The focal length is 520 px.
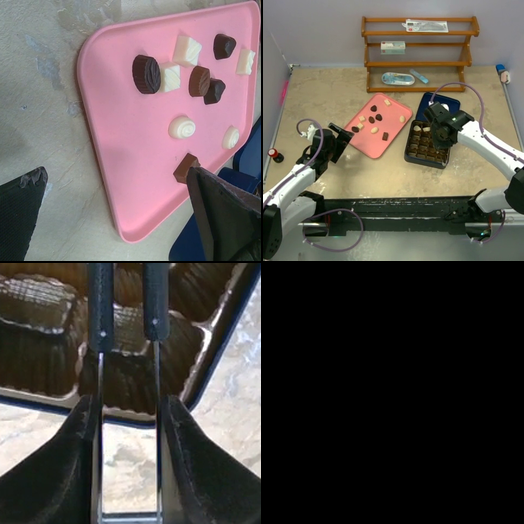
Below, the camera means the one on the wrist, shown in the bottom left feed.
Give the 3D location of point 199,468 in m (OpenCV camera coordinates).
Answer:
(0.012, 0.013, 0.092)

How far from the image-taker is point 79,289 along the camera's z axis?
0.615 feet

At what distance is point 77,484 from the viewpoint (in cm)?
8.4

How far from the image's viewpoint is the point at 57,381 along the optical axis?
20.9 cm

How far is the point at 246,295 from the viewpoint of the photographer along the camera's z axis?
0.183m

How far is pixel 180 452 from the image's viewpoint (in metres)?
0.100

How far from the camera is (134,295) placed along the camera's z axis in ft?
0.750

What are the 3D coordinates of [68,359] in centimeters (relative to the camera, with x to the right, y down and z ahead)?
(-2.6, -1.5, 21.8)

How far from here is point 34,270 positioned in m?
0.188

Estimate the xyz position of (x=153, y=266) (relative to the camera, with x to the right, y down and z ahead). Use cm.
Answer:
(0.6, -3.2, 12.7)

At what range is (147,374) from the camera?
0.241m

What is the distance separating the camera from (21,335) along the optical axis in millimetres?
230
